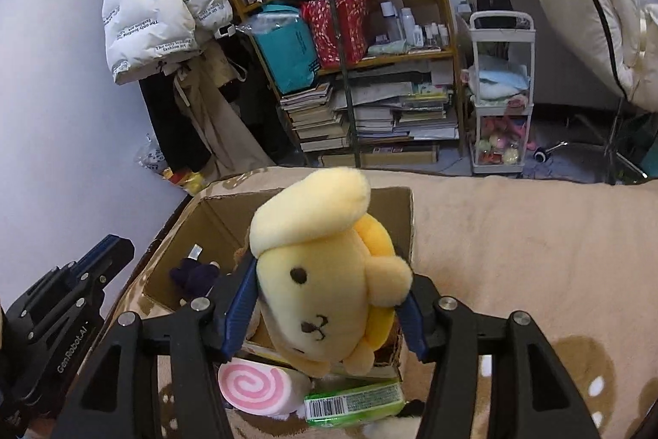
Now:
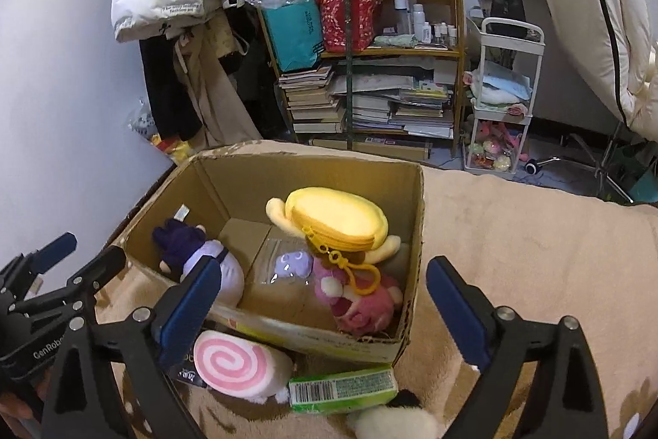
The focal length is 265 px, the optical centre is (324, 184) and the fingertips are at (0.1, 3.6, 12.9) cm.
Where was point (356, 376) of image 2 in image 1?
[365, 391]
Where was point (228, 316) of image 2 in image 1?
[246, 345]
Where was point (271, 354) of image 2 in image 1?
[287, 375]
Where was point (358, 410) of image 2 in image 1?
[370, 422]
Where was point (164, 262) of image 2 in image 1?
[183, 300]
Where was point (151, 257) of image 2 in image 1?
[171, 295]
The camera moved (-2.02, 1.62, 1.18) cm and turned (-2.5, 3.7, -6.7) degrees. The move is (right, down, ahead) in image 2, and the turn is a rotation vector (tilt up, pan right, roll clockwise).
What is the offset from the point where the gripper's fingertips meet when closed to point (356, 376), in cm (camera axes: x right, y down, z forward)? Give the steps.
Match in image 1: (365, 391)
Lens distortion: too large to triangulate
Depth ~ 15.1 cm
Right of the camera ~ 2.3 cm
Down from the camera ~ 13.6 cm
Offset = (right, down, depth) - fingertips = (2.3, 13.6, 15.1) - (0.1, 3.6, 12.9) = (2.2, 10.0, 2.2) cm
If I closed now, would that point be between the fingertips? no
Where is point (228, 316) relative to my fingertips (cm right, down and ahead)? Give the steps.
Match in image 1: (246, 345)
Lens distortion: too large to triangulate
Depth ~ 16.7 cm
Right of the camera ~ -7.0 cm
Down from the camera ~ 9.6 cm
Offset = (right, down, depth) - fingertips = (-7.0, 9.6, 16.7) - (0.1, 3.6, 12.9) = (-7.1, 6.0, 3.8) cm
If I closed now, would that point be between the fingertips? no
